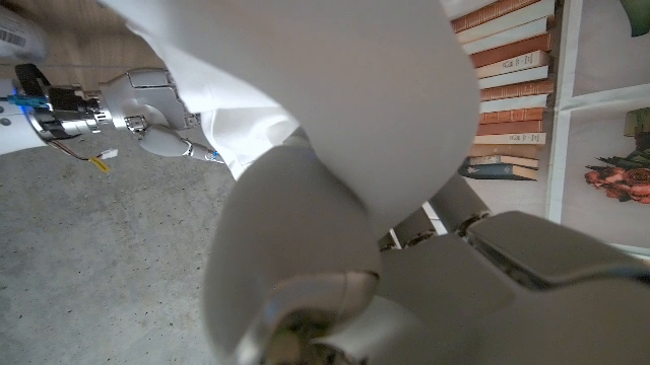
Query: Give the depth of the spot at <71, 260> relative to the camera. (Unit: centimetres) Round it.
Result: Approximately 61 centimetres
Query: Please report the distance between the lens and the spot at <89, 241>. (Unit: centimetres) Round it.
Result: Approximately 64 centimetres
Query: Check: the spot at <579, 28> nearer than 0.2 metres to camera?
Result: No
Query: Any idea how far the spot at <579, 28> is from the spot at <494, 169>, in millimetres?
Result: Approximately 191 millimetres
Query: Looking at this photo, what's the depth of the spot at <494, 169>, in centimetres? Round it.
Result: Approximately 40 centimetres
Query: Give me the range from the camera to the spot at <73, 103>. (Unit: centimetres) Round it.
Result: Approximately 32 centimetres
